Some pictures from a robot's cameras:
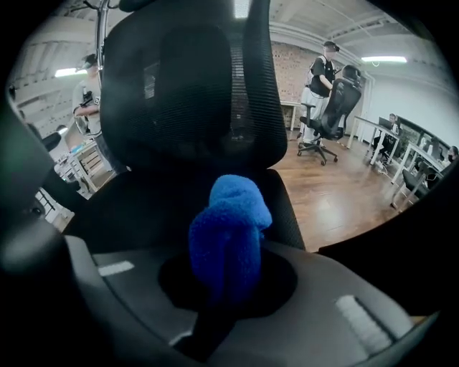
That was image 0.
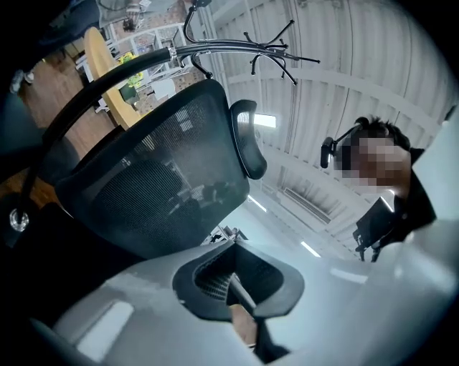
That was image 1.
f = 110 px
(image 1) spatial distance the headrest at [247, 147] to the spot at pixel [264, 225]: 3975 millimeters.
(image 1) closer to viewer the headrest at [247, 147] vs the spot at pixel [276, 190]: The headrest at [247, 147].
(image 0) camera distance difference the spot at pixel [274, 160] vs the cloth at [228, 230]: 155 millimeters.
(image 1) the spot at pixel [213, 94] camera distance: 247 millimeters.
